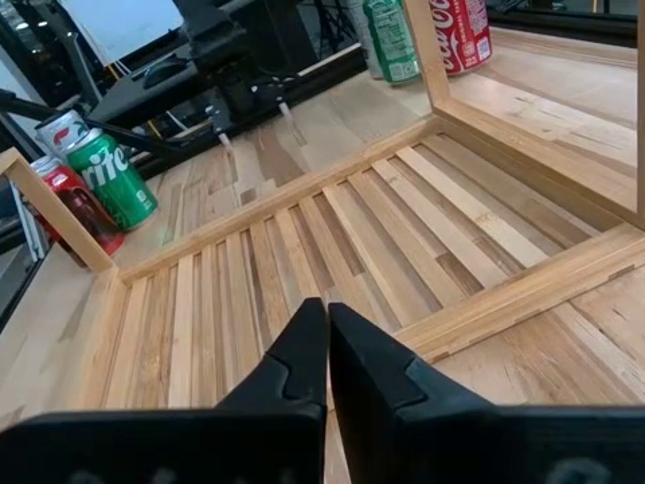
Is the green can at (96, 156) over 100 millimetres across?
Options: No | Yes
No
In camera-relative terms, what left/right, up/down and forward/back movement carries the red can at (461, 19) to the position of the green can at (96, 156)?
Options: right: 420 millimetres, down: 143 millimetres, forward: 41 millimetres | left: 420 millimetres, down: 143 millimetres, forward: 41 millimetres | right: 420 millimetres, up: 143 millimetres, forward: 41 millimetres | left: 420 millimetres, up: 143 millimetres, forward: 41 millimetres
left: 420 millimetres, down: 143 millimetres, forward: 41 millimetres
